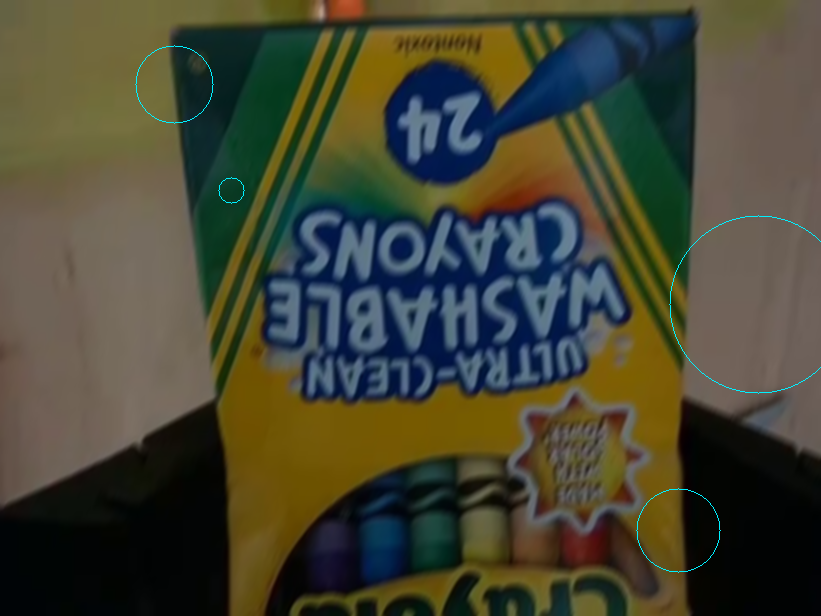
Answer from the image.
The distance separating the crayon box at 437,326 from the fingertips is 3.0 cm.
